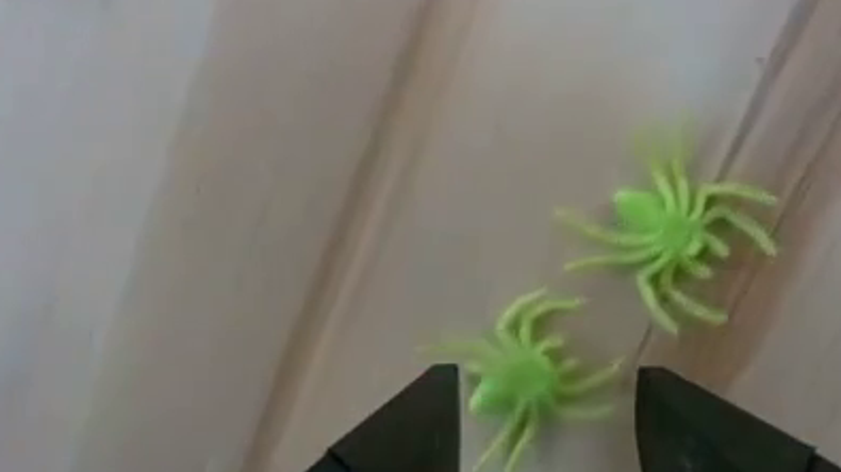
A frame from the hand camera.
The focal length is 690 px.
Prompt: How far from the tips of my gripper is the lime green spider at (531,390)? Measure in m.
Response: Something like 0.009 m.

